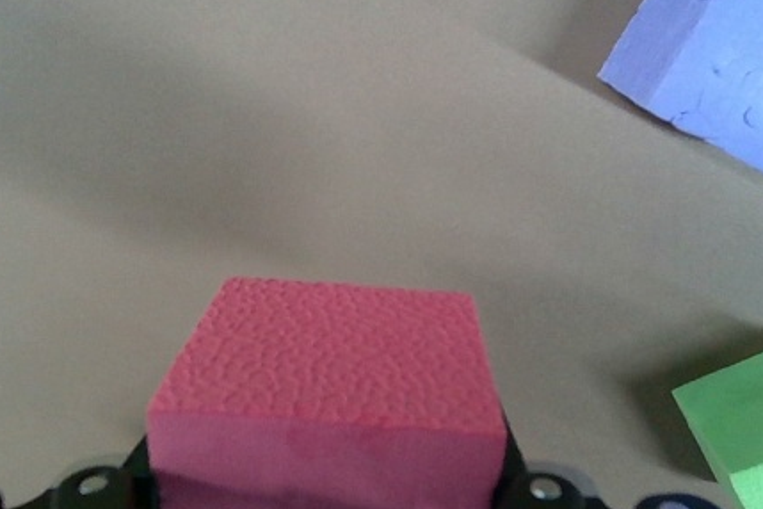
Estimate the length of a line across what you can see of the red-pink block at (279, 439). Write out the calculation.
Actual span ≈ 6.0 cm
Opposite edges: (150, 439), (505, 439)
Span in the image = 505 - 150 = 355 px
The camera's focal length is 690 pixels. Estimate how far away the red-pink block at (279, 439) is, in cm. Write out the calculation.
Distance = focal length × actual span / span in the image = 690 × 6.0 / 355 = 11.7 cm
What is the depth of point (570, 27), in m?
0.271
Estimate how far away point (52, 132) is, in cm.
29.7
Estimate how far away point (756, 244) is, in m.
0.294
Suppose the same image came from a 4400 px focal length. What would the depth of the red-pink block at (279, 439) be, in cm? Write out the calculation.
Distance = focal length × actual span / span in the image = 4400 × 6.0 / 355 = 74.4 cm
